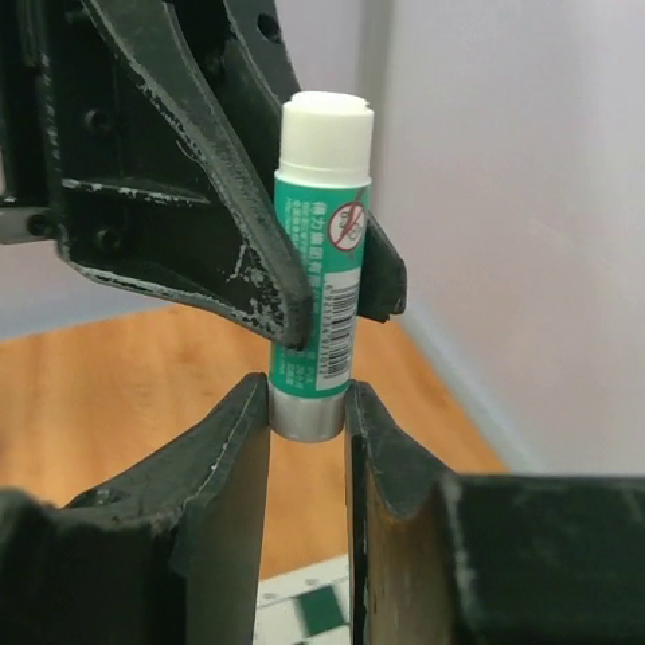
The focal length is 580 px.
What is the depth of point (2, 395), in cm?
65.5
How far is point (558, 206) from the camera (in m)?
0.503
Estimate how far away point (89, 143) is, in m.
0.145
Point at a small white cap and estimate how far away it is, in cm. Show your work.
Position in the image: (327, 120)
Opposite edges: (281, 134), (372, 141)
Size in the image = √((372 − 281)² + (141 − 134)²) = 91 px
Real size ≈ 1.7 cm
Distance = focal length × real size / size in the image = 580 × 1.7 / 91 = 10.8 cm
